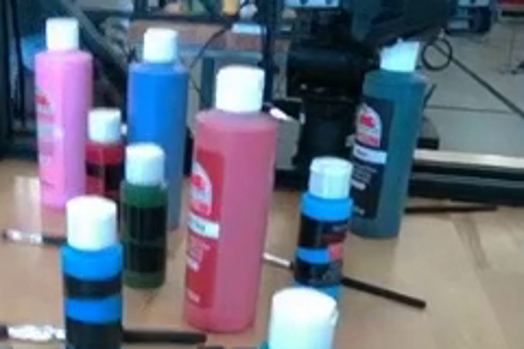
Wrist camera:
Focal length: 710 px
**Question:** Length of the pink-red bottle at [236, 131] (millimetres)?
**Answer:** 166

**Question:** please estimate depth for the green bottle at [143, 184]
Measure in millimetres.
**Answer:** 487

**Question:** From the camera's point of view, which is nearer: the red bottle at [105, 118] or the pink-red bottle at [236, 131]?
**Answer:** pink-red bottle

